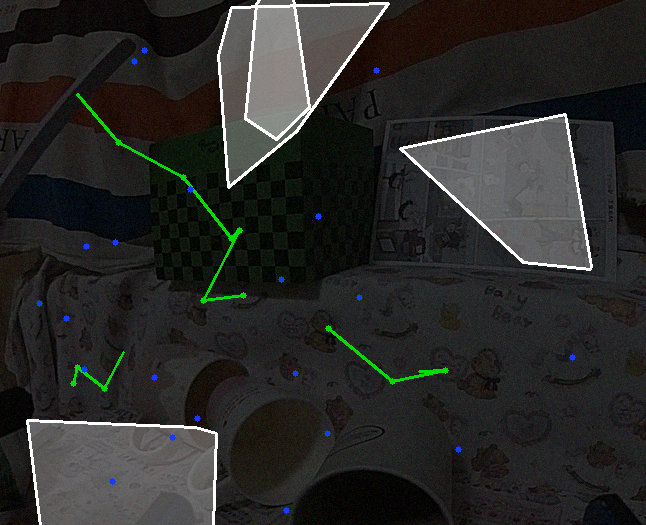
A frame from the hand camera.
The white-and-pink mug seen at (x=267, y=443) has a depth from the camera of 33.4 centimeters.
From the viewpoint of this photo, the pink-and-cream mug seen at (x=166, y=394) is 35.3 centimeters away.
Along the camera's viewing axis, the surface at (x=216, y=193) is 37.5 centimeters out.
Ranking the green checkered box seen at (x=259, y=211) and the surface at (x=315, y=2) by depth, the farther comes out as the surface at (x=315, y=2).
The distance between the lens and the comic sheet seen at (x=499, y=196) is 39.3 centimeters.
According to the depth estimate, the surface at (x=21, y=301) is 61.0 centimeters from the camera.
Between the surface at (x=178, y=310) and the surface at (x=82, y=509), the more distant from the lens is the surface at (x=178, y=310).
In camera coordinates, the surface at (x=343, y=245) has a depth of 39.5 centimeters.
